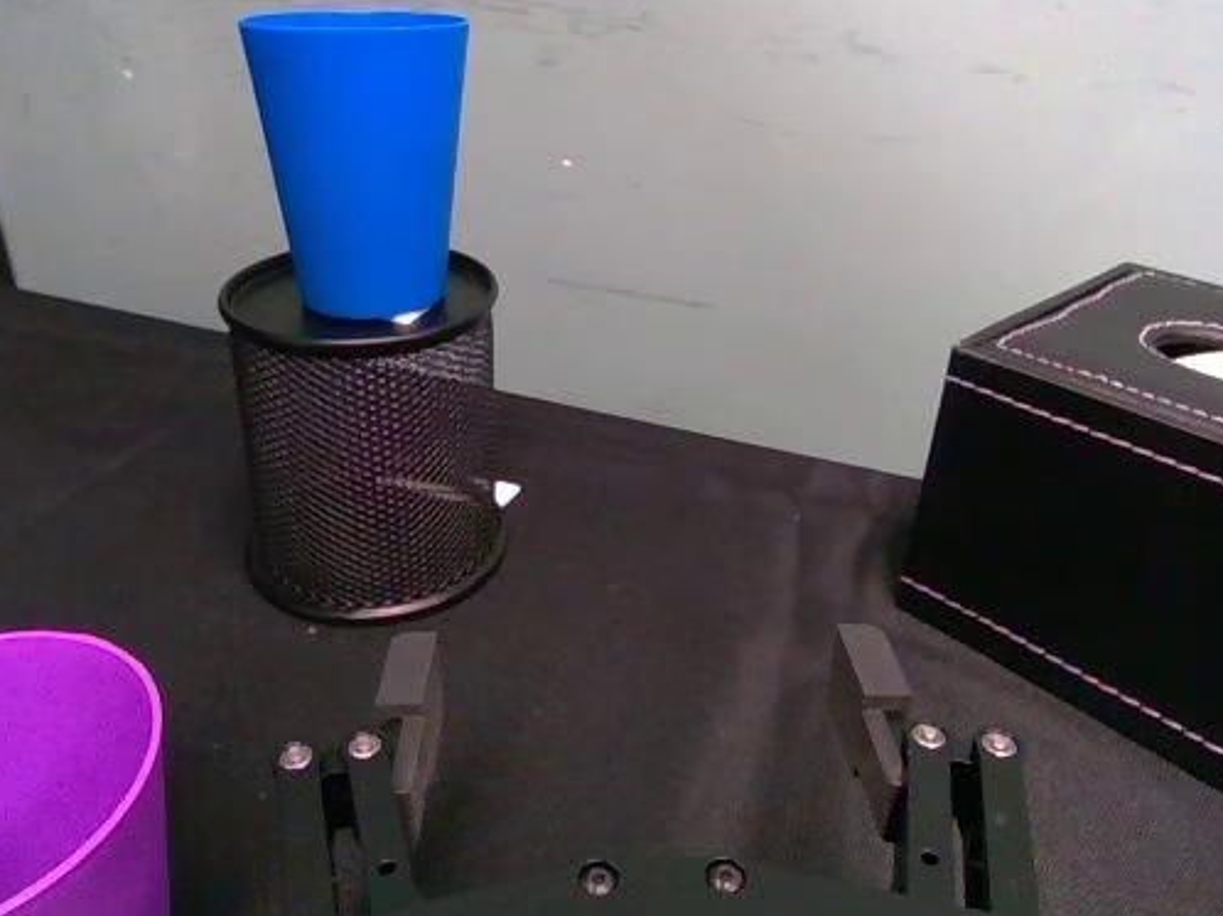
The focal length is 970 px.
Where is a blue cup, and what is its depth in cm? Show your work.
Pixel: (357, 89)
Edge pixels: (273, 165), (455, 165)
Size in the image = 455 - 273 = 182 px
Actual size: about 5.0 cm
Distance from the camera = focal length * actual size / size in the image = 970 * 5.0 / 182 = 26.6 cm
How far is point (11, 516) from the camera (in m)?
0.351
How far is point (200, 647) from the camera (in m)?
0.293
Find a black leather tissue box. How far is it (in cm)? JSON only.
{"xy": [1133, 534], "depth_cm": 25.4}
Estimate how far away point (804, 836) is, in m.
0.239
